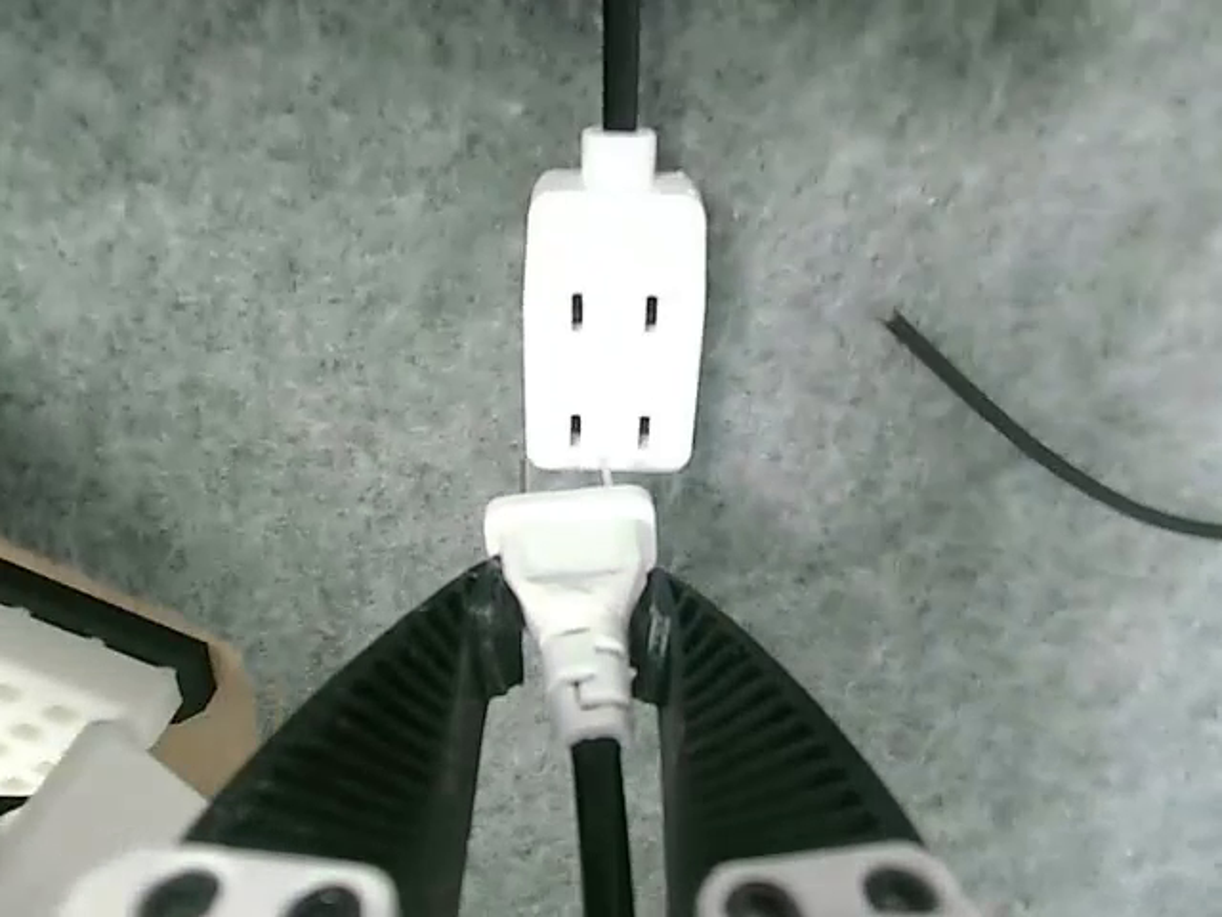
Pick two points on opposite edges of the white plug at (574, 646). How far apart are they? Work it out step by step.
Real span ~ 3.6 cm
Edge pixels: (568, 489), (578, 743)
Apparent span = sqrt((578 - 568)**2 + (743 - 489)**2) = 254 px
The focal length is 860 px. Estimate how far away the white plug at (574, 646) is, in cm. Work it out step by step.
Depth = focal length * real span / apparent span = 860 * 3.6 / 254 = 12.2 cm
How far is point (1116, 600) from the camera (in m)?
0.193
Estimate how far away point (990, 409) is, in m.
0.171
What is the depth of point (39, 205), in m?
0.150
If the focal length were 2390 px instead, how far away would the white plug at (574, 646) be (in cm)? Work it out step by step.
Depth = focal length * real span / apparent span = 2390 * 3.6 / 254 = 33.9 cm
